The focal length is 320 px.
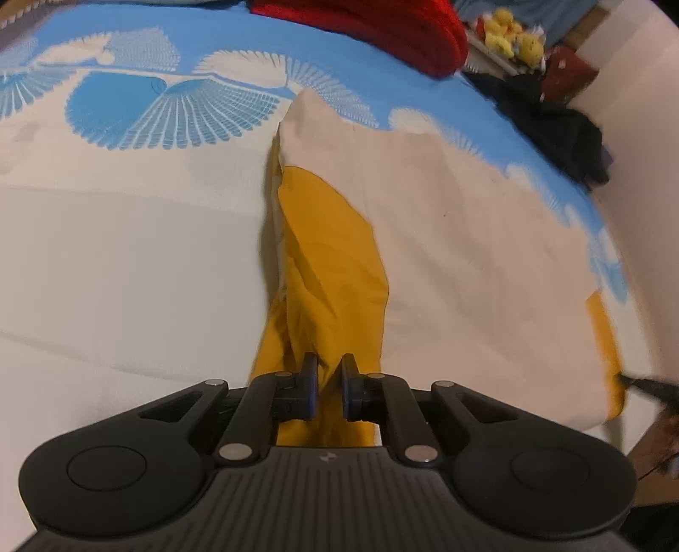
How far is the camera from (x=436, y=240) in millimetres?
268

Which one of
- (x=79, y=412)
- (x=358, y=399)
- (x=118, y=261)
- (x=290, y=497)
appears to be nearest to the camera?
(x=290, y=497)

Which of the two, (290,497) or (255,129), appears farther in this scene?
(255,129)

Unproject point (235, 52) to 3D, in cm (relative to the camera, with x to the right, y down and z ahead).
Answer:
(-15.0, -36.6, 38.5)

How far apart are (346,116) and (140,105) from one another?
0.274 m

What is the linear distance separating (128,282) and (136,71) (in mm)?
314

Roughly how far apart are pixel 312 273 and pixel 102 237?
6.62 inches

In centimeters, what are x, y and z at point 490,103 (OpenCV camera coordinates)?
(55.3, -62.2, 86.2)

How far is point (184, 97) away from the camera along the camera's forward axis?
29.4 centimetres

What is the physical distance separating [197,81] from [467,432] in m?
0.435

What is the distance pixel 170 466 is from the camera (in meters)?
0.051

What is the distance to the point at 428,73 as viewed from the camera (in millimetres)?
689

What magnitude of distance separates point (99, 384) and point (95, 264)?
0.086 metres

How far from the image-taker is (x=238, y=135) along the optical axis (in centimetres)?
29.8

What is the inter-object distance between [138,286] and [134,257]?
24mm

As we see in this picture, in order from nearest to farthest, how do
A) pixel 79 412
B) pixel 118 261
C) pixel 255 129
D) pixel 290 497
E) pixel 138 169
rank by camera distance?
pixel 290 497
pixel 79 412
pixel 118 261
pixel 138 169
pixel 255 129

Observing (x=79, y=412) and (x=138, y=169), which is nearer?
(x=79, y=412)

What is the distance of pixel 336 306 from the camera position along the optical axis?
160 millimetres

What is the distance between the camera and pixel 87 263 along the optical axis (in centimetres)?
17.9

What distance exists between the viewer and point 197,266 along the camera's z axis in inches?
8.56

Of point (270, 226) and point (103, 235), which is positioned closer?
point (103, 235)

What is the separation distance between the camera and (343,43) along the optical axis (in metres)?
0.572

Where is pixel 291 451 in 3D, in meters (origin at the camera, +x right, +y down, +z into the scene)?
(-0.008, 0.036, 0.061)
